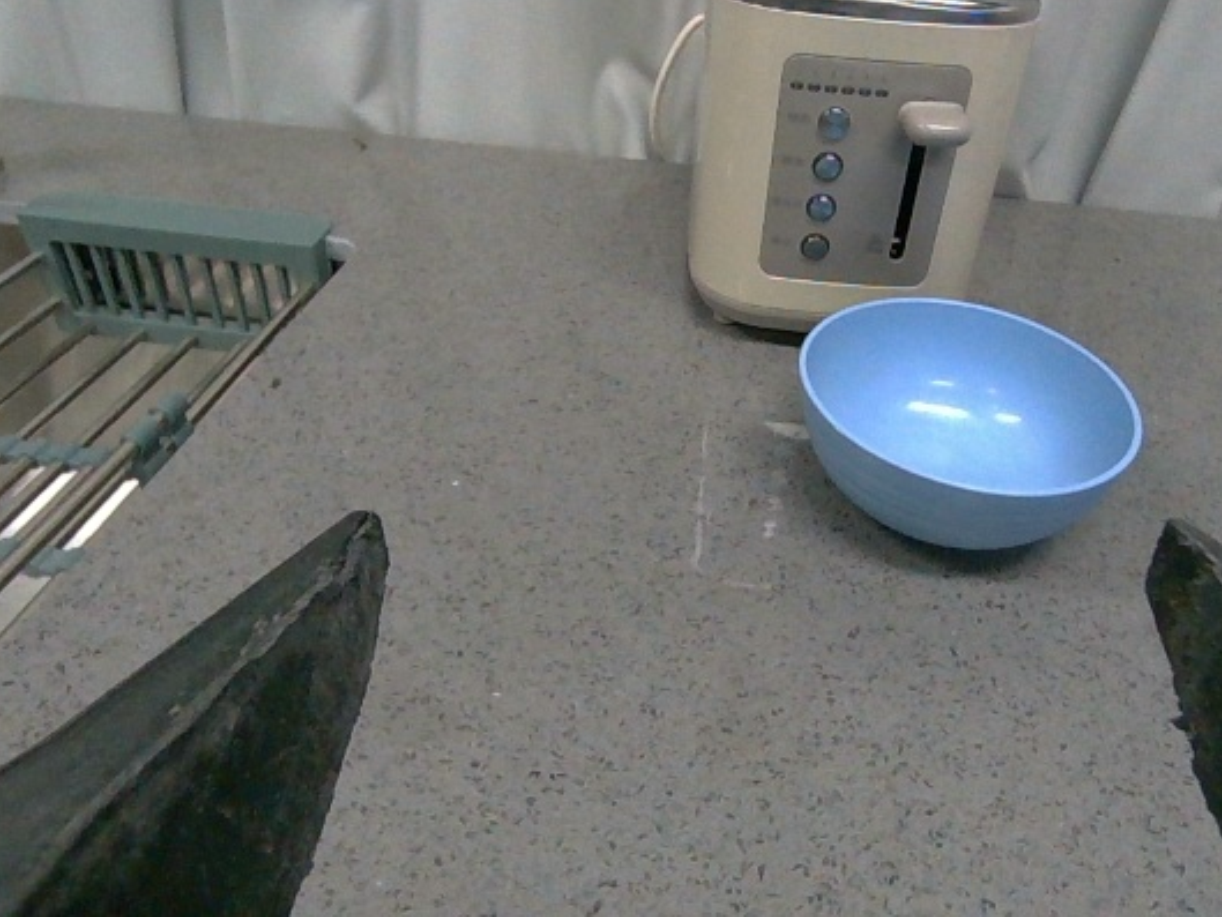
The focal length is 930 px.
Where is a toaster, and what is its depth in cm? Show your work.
Location: (867, 40)
Endpoints: (700, 113), (1004, 137)
Apparent span = sqrt((1004 - 700)**2 + (137 - 113)**2) = 305 px
Actual span ~ 14.5 cm
Depth = focal length * actual span / apparent span = 930 * 14.5 / 305 = 44.2 cm
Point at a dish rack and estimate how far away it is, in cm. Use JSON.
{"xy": [144, 303], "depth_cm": 62.7}
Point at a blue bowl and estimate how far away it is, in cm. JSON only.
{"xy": [969, 426], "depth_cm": 42.9}
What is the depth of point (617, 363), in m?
0.48
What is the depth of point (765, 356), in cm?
49.3
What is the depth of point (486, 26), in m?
0.69
